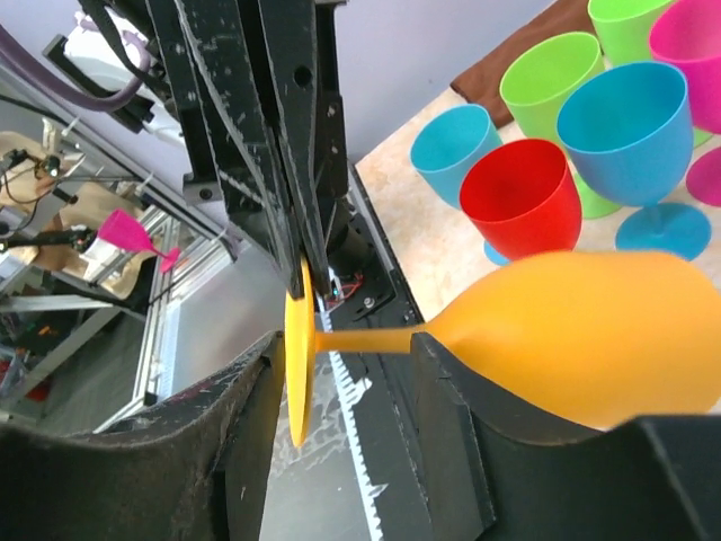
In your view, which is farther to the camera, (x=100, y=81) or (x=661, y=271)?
(x=100, y=81)

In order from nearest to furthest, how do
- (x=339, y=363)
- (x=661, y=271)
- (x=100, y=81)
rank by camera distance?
(x=661, y=271) → (x=100, y=81) → (x=339, y=363)

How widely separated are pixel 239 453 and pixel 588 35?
1.370 ft

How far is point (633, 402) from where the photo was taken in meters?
0.162

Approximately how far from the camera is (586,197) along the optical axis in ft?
1.558

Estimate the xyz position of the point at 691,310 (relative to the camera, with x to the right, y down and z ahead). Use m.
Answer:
(0.126, 0.014, 0.166)

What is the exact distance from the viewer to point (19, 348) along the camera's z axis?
10.010ft

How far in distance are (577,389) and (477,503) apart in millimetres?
108

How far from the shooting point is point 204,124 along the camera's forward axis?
19.6 centimetres

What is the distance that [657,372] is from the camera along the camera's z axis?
162mm

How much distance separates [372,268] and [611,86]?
366mm

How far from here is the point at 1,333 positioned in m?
2.909

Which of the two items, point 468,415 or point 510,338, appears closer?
point 468,415

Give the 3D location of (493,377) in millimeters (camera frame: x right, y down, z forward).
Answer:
(50, 38, 164)

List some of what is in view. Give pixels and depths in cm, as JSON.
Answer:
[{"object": "stem", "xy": [372, 335], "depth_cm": 17.5}]

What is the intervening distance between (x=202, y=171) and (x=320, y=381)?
40.9cm

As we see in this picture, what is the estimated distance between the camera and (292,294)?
0.490ft

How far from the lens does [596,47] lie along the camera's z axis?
1.160 ft
